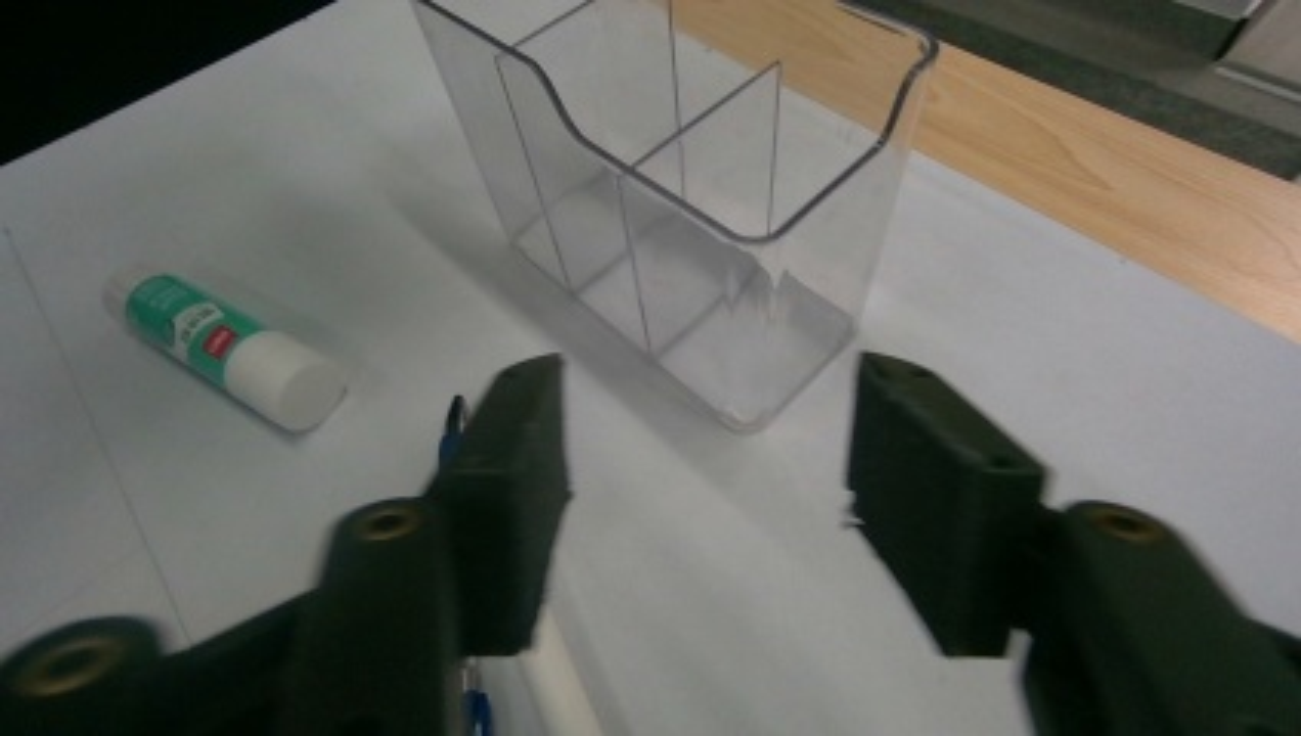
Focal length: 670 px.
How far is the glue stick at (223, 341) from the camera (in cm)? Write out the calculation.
Physical span ≈ 2.4 cm
Edges: (202, 376), (240, 313)
Apparent span = √((240 - 202)² + (376 - 313)²) = 74 px
Depth = focal length × physical span / apparent span = 670 × 2.4 / 74 = 21.7 cm
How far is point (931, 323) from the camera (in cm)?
22.2
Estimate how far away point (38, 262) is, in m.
0.283
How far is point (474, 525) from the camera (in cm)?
7.2
